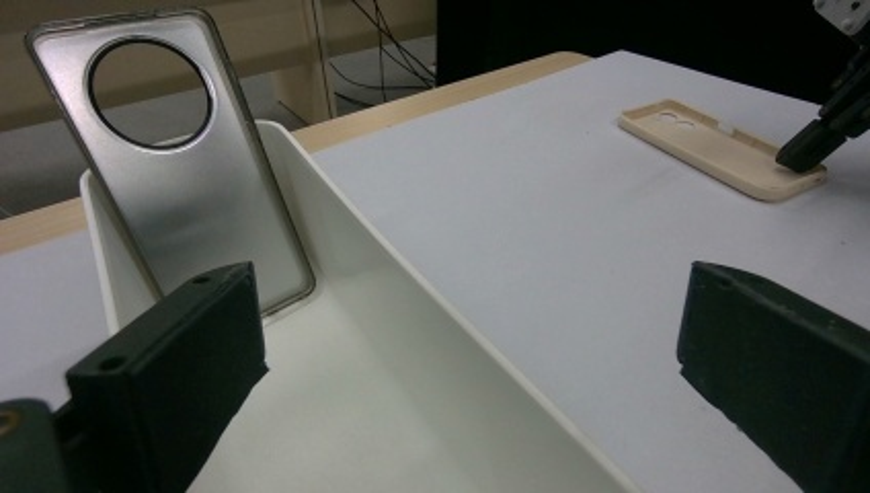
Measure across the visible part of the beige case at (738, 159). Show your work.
Physical size ≈ 17.1 cm
Opposite edges: (629, 111), (805, 189)
Size in pixels = √((805 - 629)² + (189 - 111)²) = 193 px
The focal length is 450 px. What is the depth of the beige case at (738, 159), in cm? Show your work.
Depth = focal length · physical size / size in pixels = 450 · 17.1 / 193 = 39.9 cm
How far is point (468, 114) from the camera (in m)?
0.483
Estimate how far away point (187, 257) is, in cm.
23.3
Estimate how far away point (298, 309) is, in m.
0.267
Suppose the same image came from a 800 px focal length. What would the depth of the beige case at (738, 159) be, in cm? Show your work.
Depth = focal length · physical size / size in pixels = 800 · 17.1 / 193 = 70.9 cm
